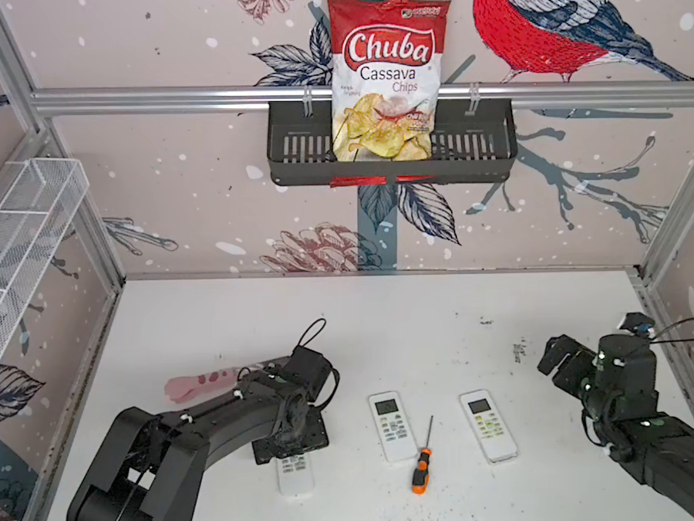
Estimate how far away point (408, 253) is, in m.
1.252
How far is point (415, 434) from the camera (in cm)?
97.6
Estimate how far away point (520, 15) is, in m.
0.889
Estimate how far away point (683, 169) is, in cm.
107.7
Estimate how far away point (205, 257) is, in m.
1.248
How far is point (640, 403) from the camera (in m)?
0.675
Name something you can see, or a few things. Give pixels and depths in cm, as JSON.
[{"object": "orange black screwdriver", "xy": [419, 476], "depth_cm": 91.6}, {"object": "Chuba cassava chips bag", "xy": [387, 54], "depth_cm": 84.1}]
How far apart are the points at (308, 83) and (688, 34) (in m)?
0.623
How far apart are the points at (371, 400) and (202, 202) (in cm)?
53.5
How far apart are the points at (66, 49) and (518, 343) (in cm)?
95.0
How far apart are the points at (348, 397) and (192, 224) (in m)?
0.501
